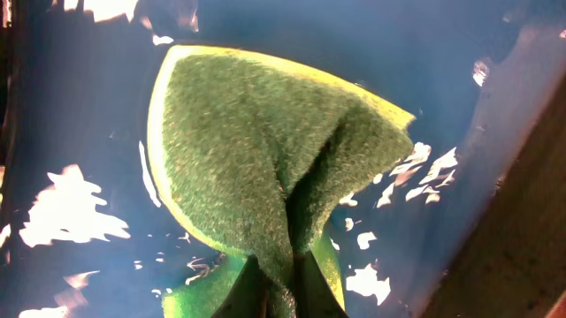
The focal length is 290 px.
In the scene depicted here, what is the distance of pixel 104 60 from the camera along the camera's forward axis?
0.081 m

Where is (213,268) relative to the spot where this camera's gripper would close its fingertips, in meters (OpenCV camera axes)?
(-0.025, 0.007, 0.013)

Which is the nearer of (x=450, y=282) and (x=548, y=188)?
(x=548, y=188)

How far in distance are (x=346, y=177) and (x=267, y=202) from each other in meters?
0.026

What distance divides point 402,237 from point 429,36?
80 mm

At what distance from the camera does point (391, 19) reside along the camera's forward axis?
9.2cm

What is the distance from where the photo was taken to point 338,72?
9.4 cm

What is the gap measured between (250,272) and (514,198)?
0.111 metres

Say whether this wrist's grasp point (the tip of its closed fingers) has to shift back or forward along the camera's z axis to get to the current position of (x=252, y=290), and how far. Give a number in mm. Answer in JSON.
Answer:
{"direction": "back", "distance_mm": 29}

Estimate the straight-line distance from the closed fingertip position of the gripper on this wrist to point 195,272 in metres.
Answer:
0.036

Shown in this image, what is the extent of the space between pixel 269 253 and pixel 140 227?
4.8 cm

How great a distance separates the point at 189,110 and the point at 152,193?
1.30 inches

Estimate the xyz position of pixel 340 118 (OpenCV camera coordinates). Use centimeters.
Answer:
(1.8, -1.3, 8.8)

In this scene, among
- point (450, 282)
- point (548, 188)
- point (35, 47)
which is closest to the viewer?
point (35, 47)

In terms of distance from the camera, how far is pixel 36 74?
0.079 meters

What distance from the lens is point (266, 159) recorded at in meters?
0.087

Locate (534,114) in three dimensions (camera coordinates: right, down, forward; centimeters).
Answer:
(10.1, -1.8, 11.4)

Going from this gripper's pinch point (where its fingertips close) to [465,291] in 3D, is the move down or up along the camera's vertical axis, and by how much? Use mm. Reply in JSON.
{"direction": "down", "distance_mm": 24}

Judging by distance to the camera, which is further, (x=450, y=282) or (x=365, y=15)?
(x=450, y=282)

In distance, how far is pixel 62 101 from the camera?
0.269 feet

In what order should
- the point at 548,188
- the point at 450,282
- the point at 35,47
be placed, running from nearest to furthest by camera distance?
the point at 35,47 < the point at 548,188 < the point at 450,282

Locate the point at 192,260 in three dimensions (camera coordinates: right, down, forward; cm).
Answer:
(-3.4, 3.8, 10.7)

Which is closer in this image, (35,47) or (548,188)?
(35,47)

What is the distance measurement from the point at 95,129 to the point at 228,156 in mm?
41

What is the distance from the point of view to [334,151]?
90 millimetres

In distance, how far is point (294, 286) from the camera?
8.2 cm

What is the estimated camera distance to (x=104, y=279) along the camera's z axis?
0.339ft
